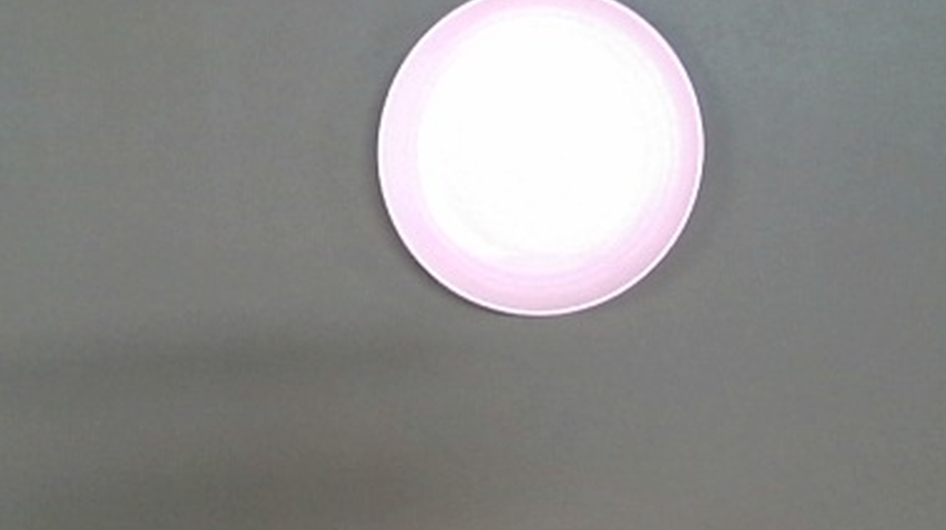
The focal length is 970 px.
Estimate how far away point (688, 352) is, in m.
0.63
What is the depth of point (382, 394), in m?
0.64
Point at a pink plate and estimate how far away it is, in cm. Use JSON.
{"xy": [538, 148], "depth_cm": 59.7}
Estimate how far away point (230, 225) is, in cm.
61.6
